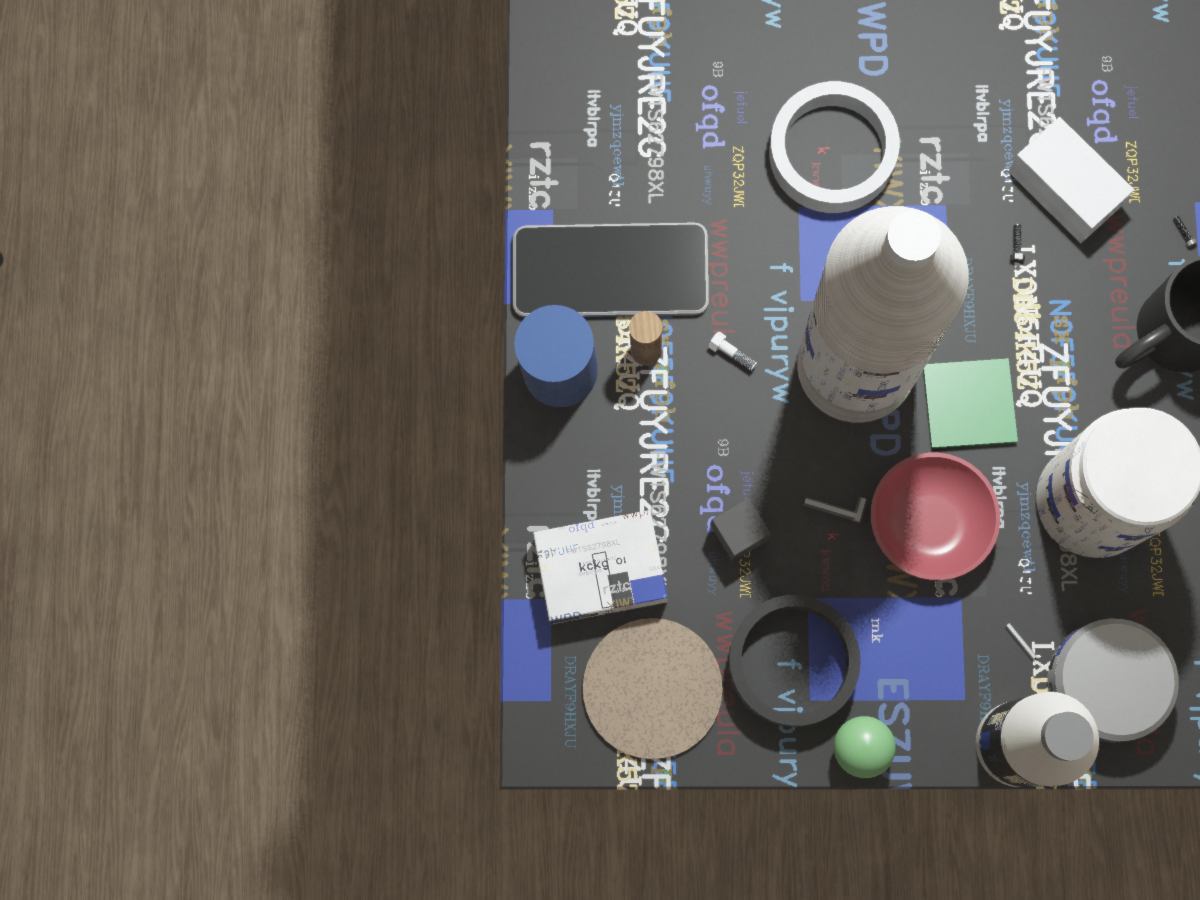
(1) What's the camera's distance to the cube seen at [740, 529] in metres? Format: JSON
Solution: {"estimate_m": 1.28}
(2) Can you tell how far the bolt seen at [1185, 231] is from the camera in metres? Format: JSON
Solution: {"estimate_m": 1.34}
(3) Is distance camera to pixel [965, 492] smaller than 0.7m? Format: JSON
Solution: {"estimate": false}
(4) Give me the range from the camera to pixel [882, 392]. I need it in metres. Format: JSON
Solution: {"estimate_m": 1.23}
(5) Could you estimate how far the cylinder seen at [645, 338] is from the camera in metres? Format: JSON
Solution: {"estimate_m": 1.27}
(6) For this image, determine the depth of pixel [327, 493]. I need it in metres. Format: JSON
Solution: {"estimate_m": 2.08}
